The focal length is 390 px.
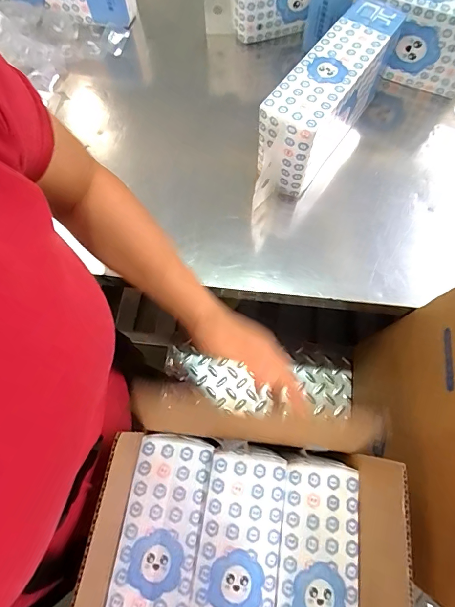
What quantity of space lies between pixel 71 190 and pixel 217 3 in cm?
57.9

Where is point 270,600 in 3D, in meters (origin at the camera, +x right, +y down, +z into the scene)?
(0.048, 0.305, 0.454)

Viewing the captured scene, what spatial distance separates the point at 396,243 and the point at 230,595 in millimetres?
502

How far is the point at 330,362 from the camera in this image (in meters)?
0.863

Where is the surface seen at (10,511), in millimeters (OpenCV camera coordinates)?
(-113, 106, 229)

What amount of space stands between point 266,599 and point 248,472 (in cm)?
11.8

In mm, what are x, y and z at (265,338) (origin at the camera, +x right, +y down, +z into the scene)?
(39, 32, 402)

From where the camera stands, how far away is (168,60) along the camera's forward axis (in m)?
0.882

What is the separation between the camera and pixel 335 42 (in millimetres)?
531

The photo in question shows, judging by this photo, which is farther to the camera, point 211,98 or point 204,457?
point 211,98

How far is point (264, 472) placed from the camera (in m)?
0.479

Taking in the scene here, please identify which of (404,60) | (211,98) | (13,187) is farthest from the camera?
(211,98)

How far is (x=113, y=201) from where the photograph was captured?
40.5cm

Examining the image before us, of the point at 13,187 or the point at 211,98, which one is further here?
the point at 211,98

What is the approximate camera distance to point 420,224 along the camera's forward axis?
61.6 centimetres

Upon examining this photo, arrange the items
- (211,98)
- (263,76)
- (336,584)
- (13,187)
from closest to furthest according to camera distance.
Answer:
(13,187) < (336,584) < (263,76) < (211,98)

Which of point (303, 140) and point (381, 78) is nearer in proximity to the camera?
point (303, 140)

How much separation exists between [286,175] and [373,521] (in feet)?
1.526

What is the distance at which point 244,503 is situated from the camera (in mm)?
471

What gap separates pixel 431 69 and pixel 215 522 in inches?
31.84

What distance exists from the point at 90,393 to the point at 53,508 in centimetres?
6.5

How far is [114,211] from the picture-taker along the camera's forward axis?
405mm

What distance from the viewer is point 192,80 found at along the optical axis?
0.868 m
